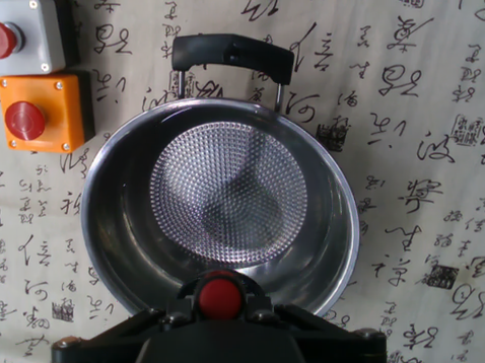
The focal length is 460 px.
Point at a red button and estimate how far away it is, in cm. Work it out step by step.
Position in the image: (24, 116)
Opposite edges: (10, 106), (39, 135)
Apparent size = sqrt((39 - 10)^2 + (135 - 106)^2) = 41 px
Physical size ≈ 4.0 cm
Distance from the camera = focal length * physical size / apparent size = 460 * 4.0 / 41 = 44.9 cm
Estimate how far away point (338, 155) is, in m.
0.513
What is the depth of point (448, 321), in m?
0.570
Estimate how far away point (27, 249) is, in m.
0.614
